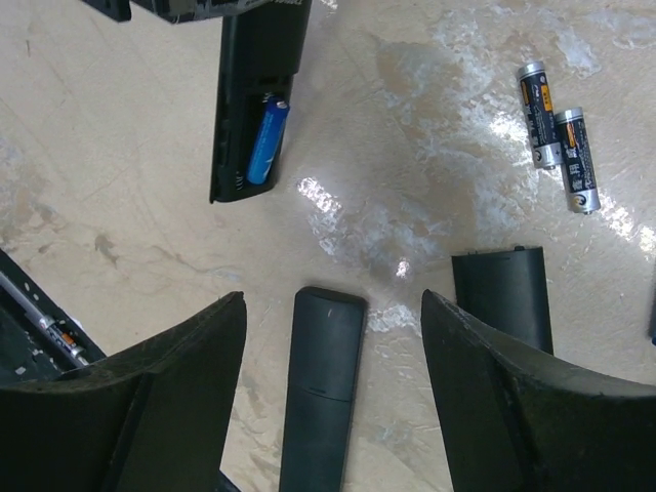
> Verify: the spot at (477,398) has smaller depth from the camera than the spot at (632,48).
yes
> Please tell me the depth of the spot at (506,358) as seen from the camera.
about 8 cm
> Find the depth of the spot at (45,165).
about 27 cm
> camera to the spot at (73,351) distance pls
about 31 cm
